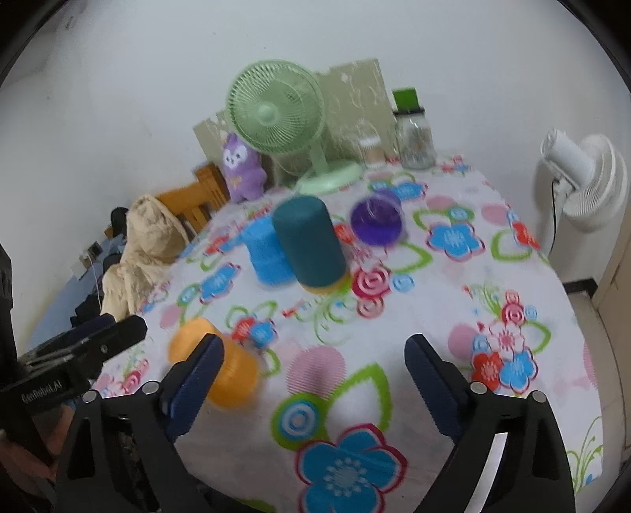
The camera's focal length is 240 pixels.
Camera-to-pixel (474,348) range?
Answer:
Roughly 17.5 cm from the viewpoint.
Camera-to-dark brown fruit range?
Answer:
I don't see any dark brown fruit in this image.
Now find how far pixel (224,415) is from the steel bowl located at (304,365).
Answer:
No steel bowl in view, so I can't say.
